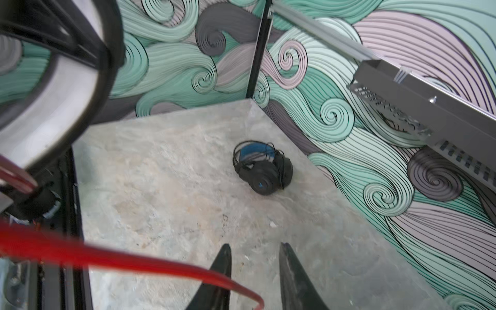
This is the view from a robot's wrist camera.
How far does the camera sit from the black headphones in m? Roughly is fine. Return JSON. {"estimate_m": 0.50}
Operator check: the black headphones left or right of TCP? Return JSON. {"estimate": "right"}
